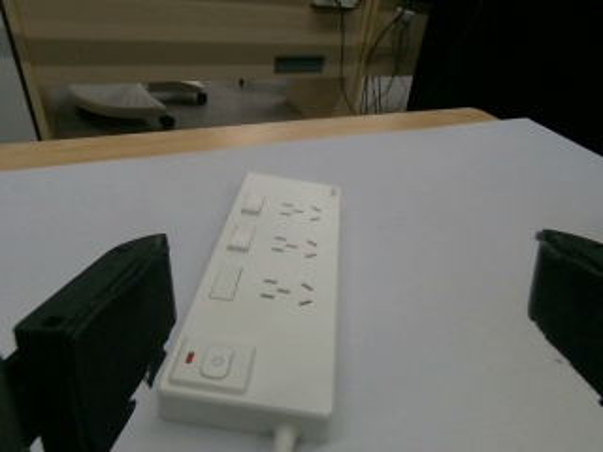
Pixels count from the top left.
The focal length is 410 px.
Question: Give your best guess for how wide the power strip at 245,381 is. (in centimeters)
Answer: My estimate is 8.3 centimeters.

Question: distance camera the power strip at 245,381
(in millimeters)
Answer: About 202 millimeters.

